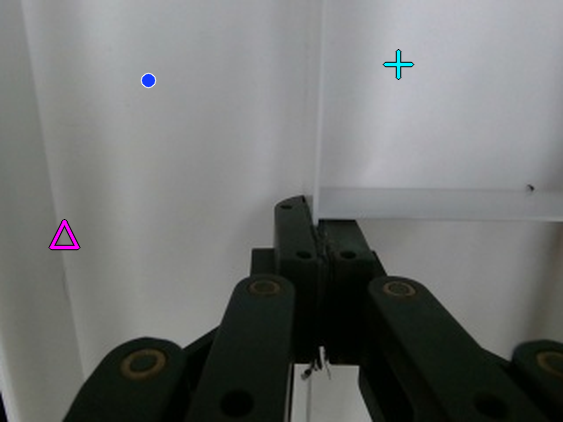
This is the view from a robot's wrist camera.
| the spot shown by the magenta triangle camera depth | 17.8 cm |
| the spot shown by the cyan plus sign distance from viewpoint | 14.5 cm |
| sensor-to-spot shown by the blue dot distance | 15.7 cm |
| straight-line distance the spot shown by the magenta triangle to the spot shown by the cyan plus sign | 16.4 cm |
